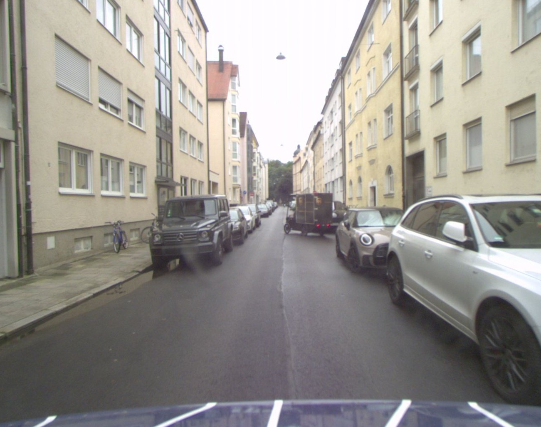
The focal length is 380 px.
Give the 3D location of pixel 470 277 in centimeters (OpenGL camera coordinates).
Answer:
(181, -58, -338)

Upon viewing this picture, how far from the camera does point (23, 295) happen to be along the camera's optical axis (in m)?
7.53

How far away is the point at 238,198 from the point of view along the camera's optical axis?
48334mm

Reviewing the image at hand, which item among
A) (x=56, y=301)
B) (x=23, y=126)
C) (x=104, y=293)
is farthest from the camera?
(x=23, y=126)

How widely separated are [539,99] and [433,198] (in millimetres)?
6557

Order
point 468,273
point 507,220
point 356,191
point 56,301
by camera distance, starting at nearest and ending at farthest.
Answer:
point 468,273, point 507,220, point 56,301, point 356,191

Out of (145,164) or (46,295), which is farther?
(145,164)

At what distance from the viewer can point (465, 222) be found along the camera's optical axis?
3840 millimetres

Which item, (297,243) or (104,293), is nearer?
(104,293)

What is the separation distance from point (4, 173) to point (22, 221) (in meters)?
1.15

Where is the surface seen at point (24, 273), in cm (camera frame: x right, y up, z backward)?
(-538, -133, -846)

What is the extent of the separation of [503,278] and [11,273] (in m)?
8.73

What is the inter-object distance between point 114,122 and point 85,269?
552 cm

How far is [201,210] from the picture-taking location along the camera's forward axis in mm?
12862

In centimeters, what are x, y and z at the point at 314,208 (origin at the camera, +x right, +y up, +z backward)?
(196, 21, -1674)

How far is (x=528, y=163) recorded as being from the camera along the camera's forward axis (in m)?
9.04

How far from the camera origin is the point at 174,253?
9.45m

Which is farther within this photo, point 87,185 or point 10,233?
point 87,185

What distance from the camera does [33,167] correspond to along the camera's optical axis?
8877 mm

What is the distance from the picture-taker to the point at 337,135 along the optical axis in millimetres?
40730

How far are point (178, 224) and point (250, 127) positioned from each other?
5292 centimetres

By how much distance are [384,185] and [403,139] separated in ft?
14.3

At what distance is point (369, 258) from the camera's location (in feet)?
24.7
